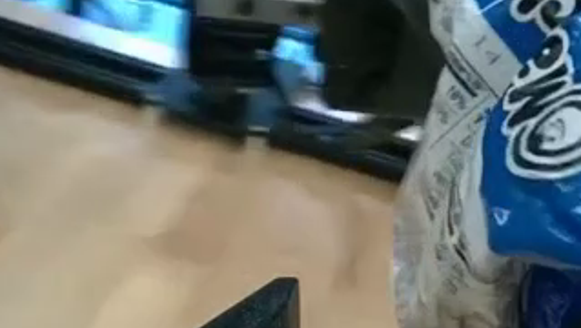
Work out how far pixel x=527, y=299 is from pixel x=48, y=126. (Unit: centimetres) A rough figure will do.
I get 55cm.
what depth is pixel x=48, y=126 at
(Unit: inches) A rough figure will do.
The depth is 23in.
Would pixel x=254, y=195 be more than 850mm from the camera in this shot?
no
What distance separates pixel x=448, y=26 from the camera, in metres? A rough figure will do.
0.10m from the camera.
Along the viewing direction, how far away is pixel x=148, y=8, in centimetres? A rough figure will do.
It's roughly 305cm from the lens.
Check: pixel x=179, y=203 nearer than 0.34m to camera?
no
